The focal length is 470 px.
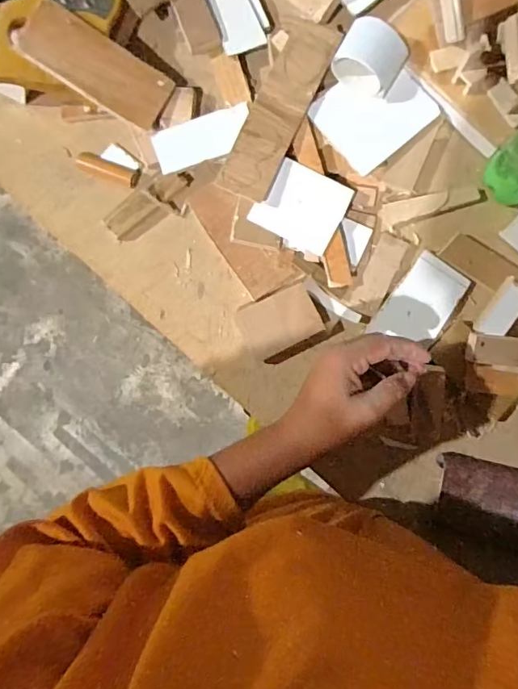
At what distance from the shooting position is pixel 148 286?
1.590 feet

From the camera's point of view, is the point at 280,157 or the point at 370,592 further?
the point at 280,157

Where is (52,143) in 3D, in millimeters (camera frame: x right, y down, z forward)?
(-213, -209, 489)

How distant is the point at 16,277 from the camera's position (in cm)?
128.8

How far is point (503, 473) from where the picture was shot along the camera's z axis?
0.43m

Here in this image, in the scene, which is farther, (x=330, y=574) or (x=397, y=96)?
(x=397, y=96)

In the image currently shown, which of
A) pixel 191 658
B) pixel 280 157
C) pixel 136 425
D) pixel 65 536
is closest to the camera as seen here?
pixel 191 658

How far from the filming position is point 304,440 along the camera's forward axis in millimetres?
368

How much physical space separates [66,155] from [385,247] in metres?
0.34

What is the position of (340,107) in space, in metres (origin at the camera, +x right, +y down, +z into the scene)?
(0.102, -0.294, 0.566)

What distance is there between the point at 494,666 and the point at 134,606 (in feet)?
0.67

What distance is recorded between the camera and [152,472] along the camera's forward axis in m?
0.38

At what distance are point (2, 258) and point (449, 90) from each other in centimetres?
121.8

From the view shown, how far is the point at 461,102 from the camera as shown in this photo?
441 mm

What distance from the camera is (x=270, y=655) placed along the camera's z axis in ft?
0.78

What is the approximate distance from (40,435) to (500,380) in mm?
1203

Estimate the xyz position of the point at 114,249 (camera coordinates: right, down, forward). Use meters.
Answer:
(-0.146, -0.098, 0.483)

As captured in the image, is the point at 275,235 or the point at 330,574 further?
the point at 275,235

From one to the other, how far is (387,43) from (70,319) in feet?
3.55

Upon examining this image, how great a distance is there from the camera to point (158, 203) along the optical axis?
477 mm

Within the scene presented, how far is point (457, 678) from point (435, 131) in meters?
0.44

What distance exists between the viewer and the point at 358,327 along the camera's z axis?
18.15 inches

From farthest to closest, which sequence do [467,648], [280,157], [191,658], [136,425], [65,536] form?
[136,425]
[280,157]
[65,536]
[467,648]
[191,658]
